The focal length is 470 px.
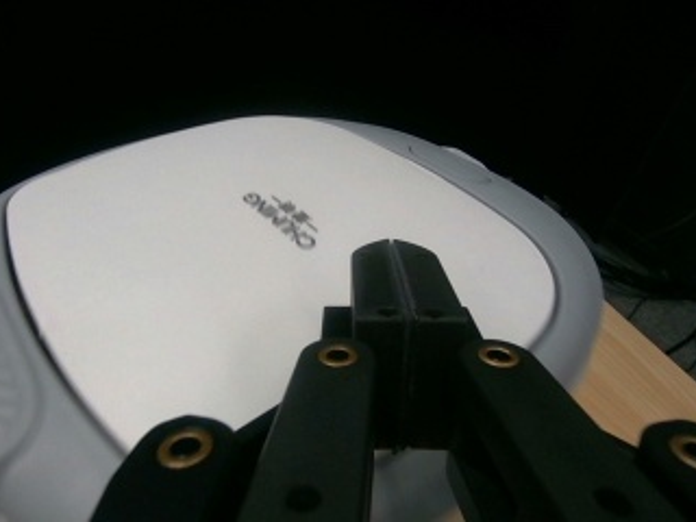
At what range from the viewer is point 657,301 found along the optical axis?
4.977 feet

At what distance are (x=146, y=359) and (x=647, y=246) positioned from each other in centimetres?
168.8

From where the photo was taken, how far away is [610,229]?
4.973ft

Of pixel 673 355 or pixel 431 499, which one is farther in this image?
pixel 673 355

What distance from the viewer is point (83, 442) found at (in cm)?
9.6

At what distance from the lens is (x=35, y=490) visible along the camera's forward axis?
0.089 m

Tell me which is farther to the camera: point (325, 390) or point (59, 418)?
point (59, 418)

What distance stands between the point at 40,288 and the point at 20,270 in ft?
0.033

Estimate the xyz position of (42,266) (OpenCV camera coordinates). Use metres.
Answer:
(-0.091, 0.002, 0.138)

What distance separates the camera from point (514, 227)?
17.8cm

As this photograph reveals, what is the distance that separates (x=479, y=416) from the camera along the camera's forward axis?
0.066m

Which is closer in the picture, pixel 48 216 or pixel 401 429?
pixel 401 429

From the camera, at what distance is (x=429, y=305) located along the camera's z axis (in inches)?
3.24

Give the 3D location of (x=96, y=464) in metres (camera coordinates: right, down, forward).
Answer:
(-0.050, 0.040, 0.093)

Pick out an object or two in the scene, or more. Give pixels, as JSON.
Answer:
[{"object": "lid", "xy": [209, 262]}]

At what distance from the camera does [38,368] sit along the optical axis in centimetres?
10.8

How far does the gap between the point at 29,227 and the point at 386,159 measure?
0.453 ft

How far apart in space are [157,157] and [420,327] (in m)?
0.154
